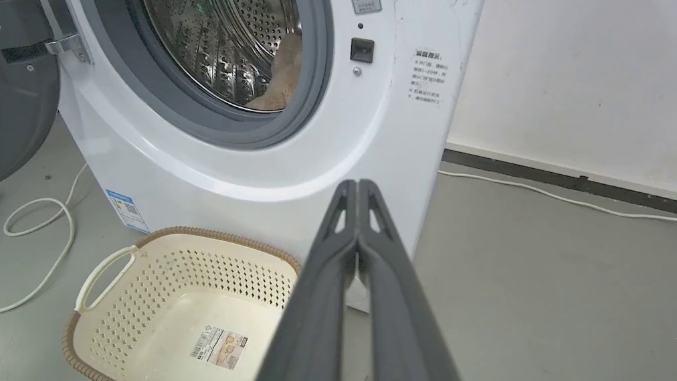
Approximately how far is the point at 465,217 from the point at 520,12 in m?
0.474

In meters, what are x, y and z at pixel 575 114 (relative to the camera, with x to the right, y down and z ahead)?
(0.563, -0.180, 0.742)

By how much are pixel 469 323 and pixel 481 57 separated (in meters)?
0.580

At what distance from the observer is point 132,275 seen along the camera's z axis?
541 mm

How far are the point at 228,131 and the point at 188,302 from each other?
363 millimetres

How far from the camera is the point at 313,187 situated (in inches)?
17.22

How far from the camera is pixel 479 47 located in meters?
0.723

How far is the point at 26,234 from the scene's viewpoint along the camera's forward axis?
2.445 ft

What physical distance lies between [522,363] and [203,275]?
0.588 m

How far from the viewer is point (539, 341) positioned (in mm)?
588

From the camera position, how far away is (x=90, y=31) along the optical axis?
1.392ft

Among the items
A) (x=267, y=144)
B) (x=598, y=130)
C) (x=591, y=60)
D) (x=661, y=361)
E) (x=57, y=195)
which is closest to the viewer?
(x=267, y=144)

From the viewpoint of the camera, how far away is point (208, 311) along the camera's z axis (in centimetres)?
61.6

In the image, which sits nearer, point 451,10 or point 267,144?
point 451,10

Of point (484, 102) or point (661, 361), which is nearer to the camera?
point (661, 361)

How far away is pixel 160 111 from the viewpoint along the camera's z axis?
0.473 meters

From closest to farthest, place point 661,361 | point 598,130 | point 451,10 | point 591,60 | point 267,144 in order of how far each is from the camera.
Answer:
1. point 451,10
2. point 267,144
3. point 661,361
4. point 591,60
5. point 598,130

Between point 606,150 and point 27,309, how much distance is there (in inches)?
51.02

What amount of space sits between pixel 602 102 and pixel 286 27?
2.429 feet

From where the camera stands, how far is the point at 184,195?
555 millimetres

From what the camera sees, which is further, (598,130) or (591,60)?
(598,130)

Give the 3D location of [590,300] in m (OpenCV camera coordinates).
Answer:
(0.503, 0.222, 0.640)

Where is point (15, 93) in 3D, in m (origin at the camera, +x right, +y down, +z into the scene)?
(-0.429, -0.128, 0.419)
